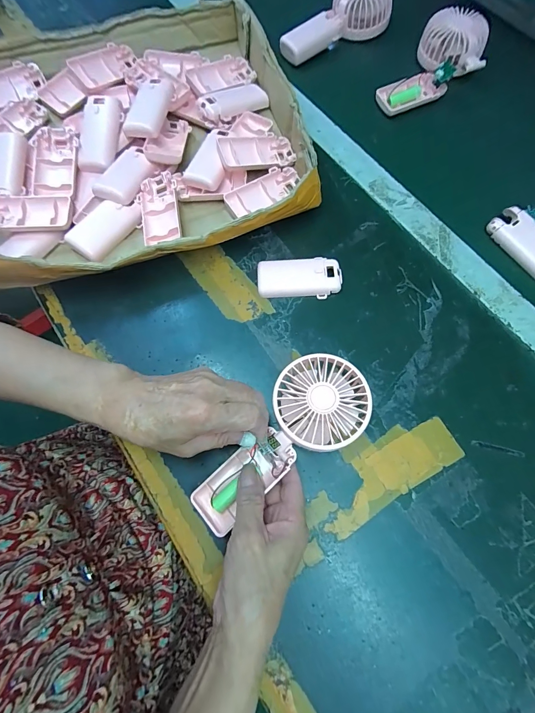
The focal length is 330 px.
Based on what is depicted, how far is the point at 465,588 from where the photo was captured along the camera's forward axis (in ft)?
0.93

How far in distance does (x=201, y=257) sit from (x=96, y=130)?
22.0cm

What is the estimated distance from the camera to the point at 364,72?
19.53 inches

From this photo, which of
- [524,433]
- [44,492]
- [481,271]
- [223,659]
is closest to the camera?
[223,659]

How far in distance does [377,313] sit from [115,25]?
0.55 meters

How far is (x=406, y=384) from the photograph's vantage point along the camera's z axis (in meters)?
0.34

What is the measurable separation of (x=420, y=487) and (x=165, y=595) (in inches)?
9.94

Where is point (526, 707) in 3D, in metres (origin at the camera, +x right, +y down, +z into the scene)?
(0.205, 0.276, 0.258)

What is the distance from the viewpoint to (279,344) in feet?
1.18

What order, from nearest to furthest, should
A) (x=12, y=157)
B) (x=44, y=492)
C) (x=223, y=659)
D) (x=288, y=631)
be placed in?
(x=223, y=659) < (x=44, y=492) < (x=288, y=631) < (x=12, y=157)

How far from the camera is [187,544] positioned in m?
0.30

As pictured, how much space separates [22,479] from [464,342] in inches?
16.19

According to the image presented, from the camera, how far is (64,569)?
0.737ft

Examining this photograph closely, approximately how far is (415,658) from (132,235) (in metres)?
0.50

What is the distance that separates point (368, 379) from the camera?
1.134 feet

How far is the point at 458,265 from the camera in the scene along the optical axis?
378mm

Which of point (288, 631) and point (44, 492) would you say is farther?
point (288, 631)

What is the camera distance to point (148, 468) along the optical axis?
32.4cm

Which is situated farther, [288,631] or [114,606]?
[288,631]

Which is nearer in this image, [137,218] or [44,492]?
[44,492]

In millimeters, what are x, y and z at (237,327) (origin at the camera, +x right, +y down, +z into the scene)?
(-33, -32, 368)

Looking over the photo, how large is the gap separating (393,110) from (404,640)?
2.019ft

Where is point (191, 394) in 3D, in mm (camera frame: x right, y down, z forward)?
(-56, 28, 252)
